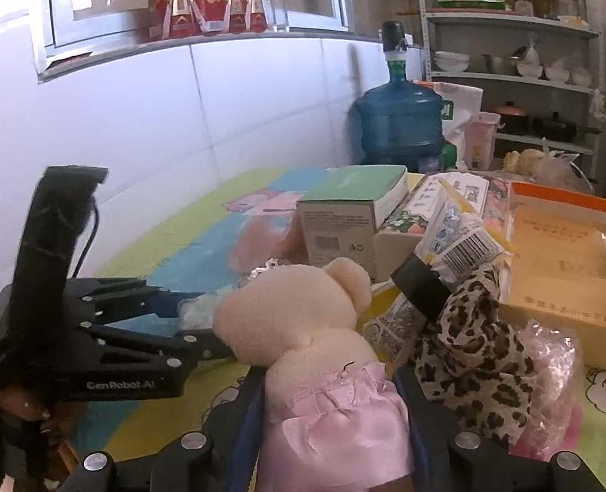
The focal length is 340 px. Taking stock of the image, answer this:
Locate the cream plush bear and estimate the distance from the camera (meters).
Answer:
(308, 343), 0.107 meters

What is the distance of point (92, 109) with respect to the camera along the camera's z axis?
0.368 m

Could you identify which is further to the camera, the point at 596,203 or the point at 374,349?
the point at 596,203

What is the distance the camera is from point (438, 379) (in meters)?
0.141

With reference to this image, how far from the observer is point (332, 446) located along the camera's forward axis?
0.244 feet

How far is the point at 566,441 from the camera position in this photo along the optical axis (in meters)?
0.113

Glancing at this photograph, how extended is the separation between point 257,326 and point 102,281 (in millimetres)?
180

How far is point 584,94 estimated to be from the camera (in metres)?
1.358

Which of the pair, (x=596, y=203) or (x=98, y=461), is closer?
(x=98, y=461)

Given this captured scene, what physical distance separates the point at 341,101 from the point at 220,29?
49.8 cm

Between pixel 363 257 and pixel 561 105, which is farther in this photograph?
pixel 561 105

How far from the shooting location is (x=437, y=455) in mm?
64

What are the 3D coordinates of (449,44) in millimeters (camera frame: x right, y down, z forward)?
(868, -1301, 1744)

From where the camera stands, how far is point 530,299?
205 mm

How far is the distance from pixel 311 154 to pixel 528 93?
166.8 cm

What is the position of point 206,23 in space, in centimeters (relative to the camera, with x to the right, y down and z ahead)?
(-17.2, -38.6, 48.5)

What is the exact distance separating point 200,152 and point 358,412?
1.779 feet

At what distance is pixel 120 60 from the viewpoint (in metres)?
0.386
